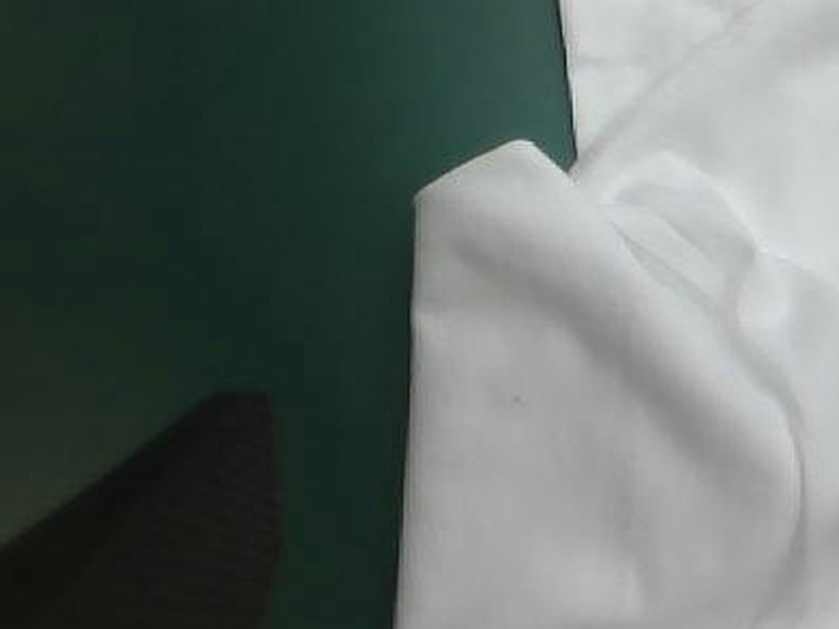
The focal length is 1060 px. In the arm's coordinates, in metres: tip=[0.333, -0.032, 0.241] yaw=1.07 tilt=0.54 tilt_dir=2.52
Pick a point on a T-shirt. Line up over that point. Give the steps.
T-shirt: pixel (601, 432)
Going straight down, the gripper lands at: (532, 411)
Gap right in the image ≈ 0.019 m
Gap up in the image ≈ -0.006 m
Image right, in the arm's axes = (cos(yaw), sin(yaw)) = (cos(1.07), sin(1.07)) = (0.480, 0.877)
Image up, in the arm's axes = (-sin(yaw), cos(yaw)) = (-0.877, 0.480)
Move = gap right × image right + gap up × image up = 0.019 × (0.480, 0.877) + (-0.006) × (-0.877, 0.480) = (0.014, 0.014) m
New position = tip + move = (0.333, -0.032) + (0.014, 0.014) = (0.347, -0.018) m
Length of the move = √(0.014² + 0.014²) = 0.01980 m
Already lined up (within 0.02 m)? 0.01980 < 0.02, so yes
